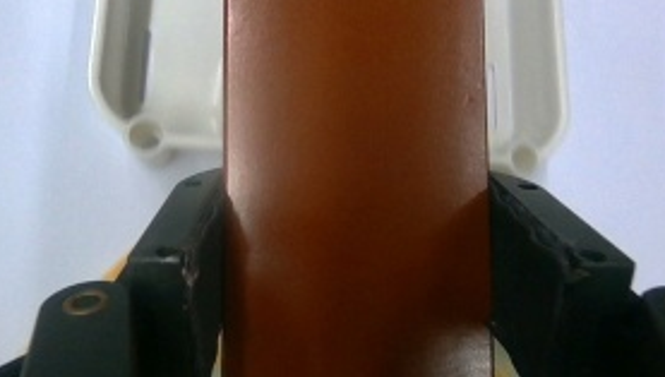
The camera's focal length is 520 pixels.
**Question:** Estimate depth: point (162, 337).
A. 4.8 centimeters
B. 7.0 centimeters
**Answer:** B

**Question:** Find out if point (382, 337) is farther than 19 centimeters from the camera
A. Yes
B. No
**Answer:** B

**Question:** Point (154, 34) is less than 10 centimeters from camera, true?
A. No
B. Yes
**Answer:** A

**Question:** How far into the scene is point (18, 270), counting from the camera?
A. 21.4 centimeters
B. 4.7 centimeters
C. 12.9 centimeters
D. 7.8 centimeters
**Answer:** A

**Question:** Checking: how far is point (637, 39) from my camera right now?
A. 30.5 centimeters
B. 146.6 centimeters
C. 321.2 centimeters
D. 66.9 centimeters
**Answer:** A

